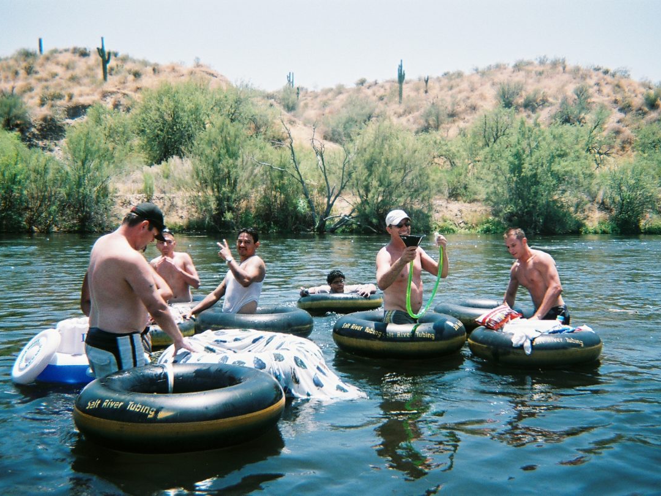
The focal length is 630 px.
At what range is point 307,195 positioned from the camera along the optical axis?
34.1 meters

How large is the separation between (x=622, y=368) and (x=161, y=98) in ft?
130

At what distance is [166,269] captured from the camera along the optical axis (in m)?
8.84

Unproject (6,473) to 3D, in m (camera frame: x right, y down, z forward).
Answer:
(-2.28, 1.59, 4.47)

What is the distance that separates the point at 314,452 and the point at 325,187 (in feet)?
99.9

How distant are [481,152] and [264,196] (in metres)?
15.6

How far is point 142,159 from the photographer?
40356 millimetres

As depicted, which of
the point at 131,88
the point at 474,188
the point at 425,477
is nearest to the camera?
the point at 425,477

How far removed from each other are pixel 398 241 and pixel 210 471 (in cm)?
369

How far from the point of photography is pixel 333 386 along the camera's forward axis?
20.5ft

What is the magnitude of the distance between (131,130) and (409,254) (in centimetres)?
3939

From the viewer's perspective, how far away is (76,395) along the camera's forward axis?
6146mm

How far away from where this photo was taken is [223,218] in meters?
33.8

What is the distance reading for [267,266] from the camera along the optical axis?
1825cm

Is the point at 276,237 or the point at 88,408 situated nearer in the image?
the point at 88,408

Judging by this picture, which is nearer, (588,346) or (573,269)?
(588,346)

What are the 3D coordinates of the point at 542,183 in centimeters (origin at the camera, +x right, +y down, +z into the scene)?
(1172, -357, 3436)

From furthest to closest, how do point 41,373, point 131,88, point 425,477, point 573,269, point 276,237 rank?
point 131,88, point 276,237, point 573,269, point 41,373, point 425,477

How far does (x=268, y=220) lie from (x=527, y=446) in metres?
30.7

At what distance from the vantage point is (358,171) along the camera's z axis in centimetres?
3382

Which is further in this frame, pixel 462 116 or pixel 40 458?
pixel 462 116

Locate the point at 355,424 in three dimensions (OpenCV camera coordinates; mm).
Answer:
(216, 1532, 5450)

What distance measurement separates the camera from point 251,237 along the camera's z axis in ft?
26.2
